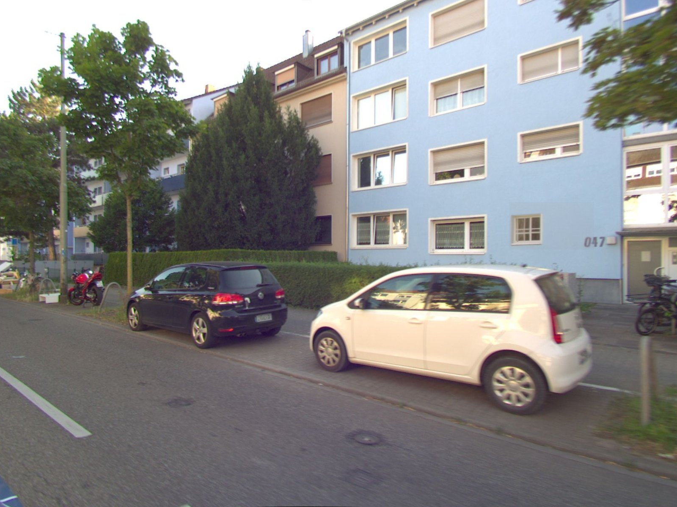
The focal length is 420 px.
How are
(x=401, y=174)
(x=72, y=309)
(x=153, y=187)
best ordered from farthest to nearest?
(x=401, y=174) → (x=72, y=309) → (x=153, y=187)

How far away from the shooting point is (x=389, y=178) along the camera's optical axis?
19091 millimetres

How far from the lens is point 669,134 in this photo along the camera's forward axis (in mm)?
13191

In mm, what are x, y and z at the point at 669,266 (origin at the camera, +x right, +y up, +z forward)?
(9779, -381, 13258)

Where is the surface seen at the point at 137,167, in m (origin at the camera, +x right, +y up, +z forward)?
(-5.19, 2.17, 10.58)

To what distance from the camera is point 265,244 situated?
60.8 ft

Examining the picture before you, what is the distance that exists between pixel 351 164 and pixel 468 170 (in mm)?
5618

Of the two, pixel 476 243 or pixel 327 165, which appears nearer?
pixel 476 243

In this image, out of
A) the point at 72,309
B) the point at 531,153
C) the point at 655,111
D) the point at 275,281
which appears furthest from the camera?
the point at 531,153

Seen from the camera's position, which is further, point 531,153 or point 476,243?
point 476,243

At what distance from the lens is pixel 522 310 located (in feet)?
14.4

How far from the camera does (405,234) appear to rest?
1874 cm

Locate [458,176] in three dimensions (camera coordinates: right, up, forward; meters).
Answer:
(4.79, 2.98, 17.24)

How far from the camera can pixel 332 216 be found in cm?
2094

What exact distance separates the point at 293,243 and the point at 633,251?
41.0ft

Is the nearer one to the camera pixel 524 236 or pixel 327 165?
pixel 524 236

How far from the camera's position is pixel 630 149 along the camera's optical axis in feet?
45.4

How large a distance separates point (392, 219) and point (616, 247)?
8.28m

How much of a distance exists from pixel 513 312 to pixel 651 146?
1249 centimetres

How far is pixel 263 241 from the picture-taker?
1785 cm

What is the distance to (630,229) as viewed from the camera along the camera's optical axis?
45.0ft

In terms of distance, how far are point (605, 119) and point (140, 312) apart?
848 centimetres

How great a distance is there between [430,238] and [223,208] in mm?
8651
